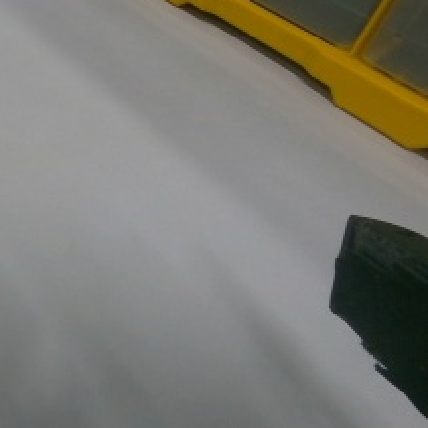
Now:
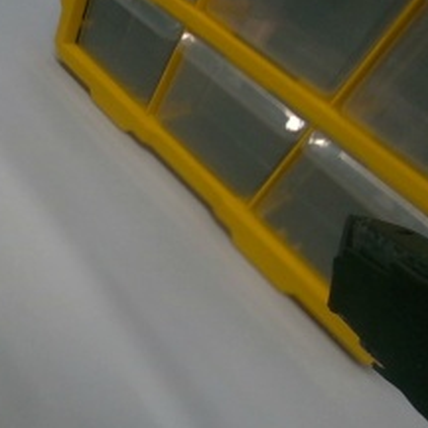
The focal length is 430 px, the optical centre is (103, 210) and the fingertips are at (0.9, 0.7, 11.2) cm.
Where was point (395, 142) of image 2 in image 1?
out of view
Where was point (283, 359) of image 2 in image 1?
out of view
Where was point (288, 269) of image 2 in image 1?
[421, 113]
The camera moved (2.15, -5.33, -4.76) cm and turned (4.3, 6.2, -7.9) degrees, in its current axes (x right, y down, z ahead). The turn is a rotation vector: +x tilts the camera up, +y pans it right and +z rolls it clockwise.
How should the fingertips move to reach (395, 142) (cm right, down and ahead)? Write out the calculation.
Same point in image 1: out of view, so can't triangulate
Depth by eye ~ 24.4 cm
Right of the camera = (x - centre x) * depth / focal length = (395 - 103) * 24.4 / 430 = 16.6 cm
Down from the camera = (y - centre y) * depth / focal length = (142 - 210) * 24.4 / 430 = -3.9 cm
From the fingertips = (right, down, depth) - fingertips = (16.6, -3.9, 24.4) - (0.9, 0.7, 11.2) = (15.7, -4.6, 13.2) cm
If I closed now, would that point be between the fingertips? no
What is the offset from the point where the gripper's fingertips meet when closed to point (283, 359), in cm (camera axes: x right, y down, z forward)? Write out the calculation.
Same point in image 1: out of view, so can't triangulate
Depth by eye ~ 27.1 cm
Right of the camera = (x - centre x) * depth / focal length = (283 - 103) * 27.1 / 430 = 11.3 cm
Down from the camera = (y - centre y) * depth / focal length = (359 - 210) * 27.1 / 430 = 9.4 cm
From the fingertips = (right, down, depth) - fingertips = (11.3, 9.4, 27.1) - (0.9, 0.7, 11.2) = (10.4, 8.7, 15.9) cm
If I closed now, would that point be between the fingertips? no
